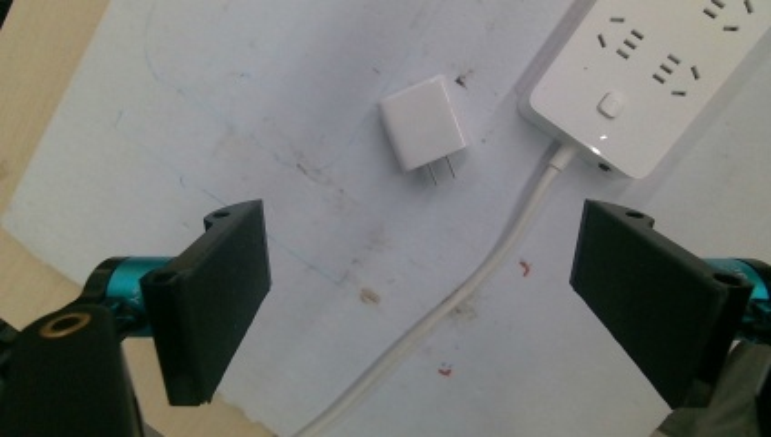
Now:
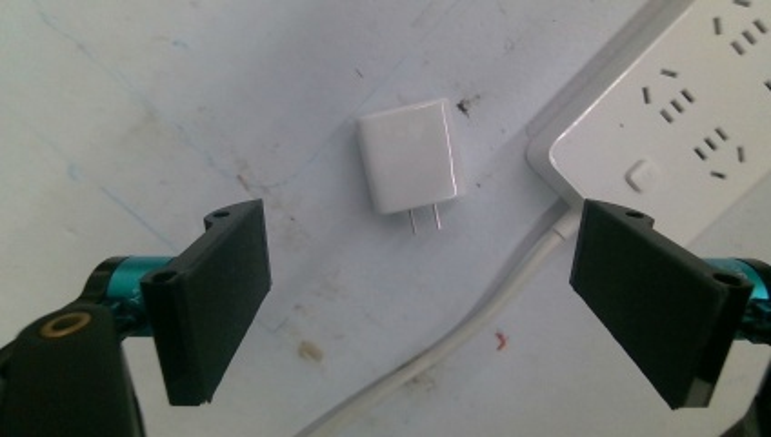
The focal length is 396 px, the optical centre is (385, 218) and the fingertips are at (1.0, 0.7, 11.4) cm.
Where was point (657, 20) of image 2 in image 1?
out of view
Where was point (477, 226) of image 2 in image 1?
[488, 174]
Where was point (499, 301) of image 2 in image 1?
[516, 233]
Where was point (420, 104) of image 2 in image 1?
[424, 82]
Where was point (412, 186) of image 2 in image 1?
[426, 146]
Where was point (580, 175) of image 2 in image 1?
[560, 114]
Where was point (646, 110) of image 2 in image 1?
[604, 52]
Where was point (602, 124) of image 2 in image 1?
[569, 70]
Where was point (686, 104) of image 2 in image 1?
[637, 41]
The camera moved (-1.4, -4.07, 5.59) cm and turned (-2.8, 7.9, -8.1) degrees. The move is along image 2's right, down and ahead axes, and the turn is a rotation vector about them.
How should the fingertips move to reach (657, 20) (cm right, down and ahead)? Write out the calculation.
Same point in image 1: out of view, so can't triangulate
Depth by eye ≈ 19.2 cm
Right of the camera ≈ 13.3 cm
Down from the camera ≈ -9.7 cm
From the fingertips = (right, down, depth) − fingertips = (13.3, -9.7, 19.2) − (1.0, 0.7, 11.4) = (12.3, -10.4, 7.8) cm
Between the fingers? no
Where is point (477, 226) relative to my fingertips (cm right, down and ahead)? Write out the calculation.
Same point in image 1: (488, 174)
Lens distortion: small
Corrected for the turn = (488, 174) rotated by (2.8, -7.9, 8.1) degrees = (438, 167)
Shift in y = 167 − 226 = -59 px
Pixels from centre = 167 − 218 = -51 px
Depth = (focal length × move down − pixels from centre × move ahead) / shift = (396 × (-4.07) − (-51) × 5.59) / (-59) = (-1611.72 − (-285.09)) / (-59) = -1326.63 / (-59) = 22.5 cm
Right of the camera = (x − centre x) × depth / focal length = (477 − 385) × 22.5 / 396 = 5.2 cm
Down from the camera = (y − centre y) × depth / focal length = (226 − 218) × 22.5 / 396 = 0.5 cm
From the fingertips = (right, down, depth) − fingertips = (5.2, 0.5, 22.5) − (1.0, 0.7, 11.4) = (4.2, -0.2, 11.1) cm
Between the fingers? no
